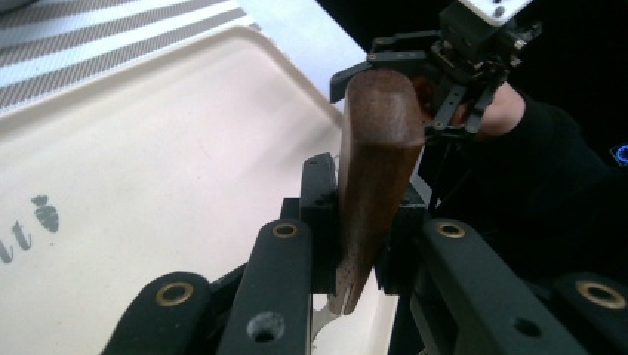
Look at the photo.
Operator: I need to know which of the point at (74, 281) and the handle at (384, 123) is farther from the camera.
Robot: the point at (74, 281)
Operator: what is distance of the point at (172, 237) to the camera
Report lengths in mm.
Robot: Close to 190 mm.
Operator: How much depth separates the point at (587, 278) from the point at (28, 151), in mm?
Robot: Around 104 mm deeper.
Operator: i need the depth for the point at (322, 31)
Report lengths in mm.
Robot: I'd say 442 mm.
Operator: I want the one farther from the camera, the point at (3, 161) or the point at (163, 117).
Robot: The point at (163, 117) sits farther back.
